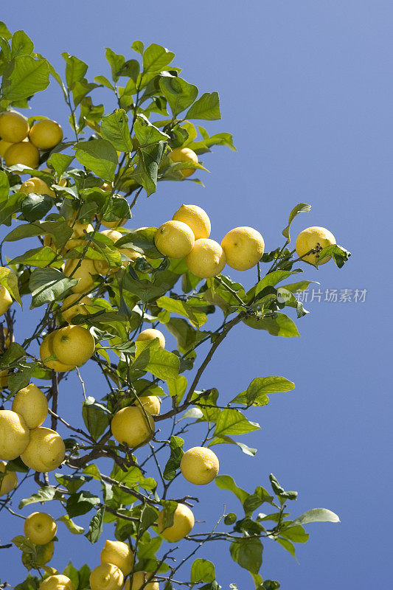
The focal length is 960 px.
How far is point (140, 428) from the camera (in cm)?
150.0
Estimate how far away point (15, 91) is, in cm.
149.2
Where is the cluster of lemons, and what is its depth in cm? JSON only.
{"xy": [203, 246], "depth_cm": 137.0}
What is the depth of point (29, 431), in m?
1.405
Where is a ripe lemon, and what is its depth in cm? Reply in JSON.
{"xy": [242, 248], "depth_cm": 140.4}
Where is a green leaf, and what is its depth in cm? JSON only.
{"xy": [263, 390], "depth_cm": 151.0}
